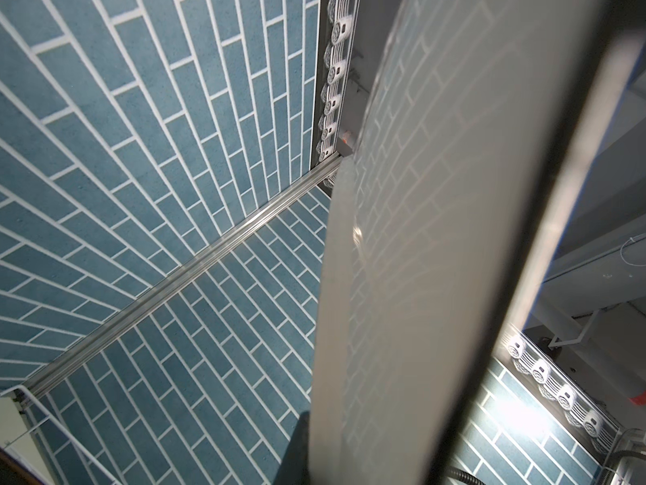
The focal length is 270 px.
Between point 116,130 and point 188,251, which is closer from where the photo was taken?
point 116,130

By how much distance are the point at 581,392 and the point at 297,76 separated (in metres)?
0.991

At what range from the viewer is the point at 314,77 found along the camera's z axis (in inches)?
24.28

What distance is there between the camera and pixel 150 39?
14.65 inches

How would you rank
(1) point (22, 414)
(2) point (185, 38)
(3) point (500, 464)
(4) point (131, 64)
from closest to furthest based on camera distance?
(4) point (131, 64)
(2) point (185, 38)
(1) point (22, 414)
(3) point (500, 464)

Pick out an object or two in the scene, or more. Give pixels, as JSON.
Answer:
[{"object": "plate", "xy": [414, 252]}]

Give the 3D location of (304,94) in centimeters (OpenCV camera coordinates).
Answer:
(-4.1, -30.1, 62.6)

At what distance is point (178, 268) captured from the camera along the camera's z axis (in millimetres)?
691

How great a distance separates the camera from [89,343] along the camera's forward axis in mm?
610

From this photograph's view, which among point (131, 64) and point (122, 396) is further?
point (122, 396)

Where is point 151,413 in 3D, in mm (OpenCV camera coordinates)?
(-369, 345, 569)

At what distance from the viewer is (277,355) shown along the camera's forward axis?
63.4 cm

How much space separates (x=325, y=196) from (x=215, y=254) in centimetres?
34.8

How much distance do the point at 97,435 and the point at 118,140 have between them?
0.557 metres

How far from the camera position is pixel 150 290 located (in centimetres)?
66.6

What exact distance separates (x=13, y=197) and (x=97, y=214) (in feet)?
0.323

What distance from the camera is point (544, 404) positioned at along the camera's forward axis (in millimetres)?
639

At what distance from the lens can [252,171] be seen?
66.3 centimetres
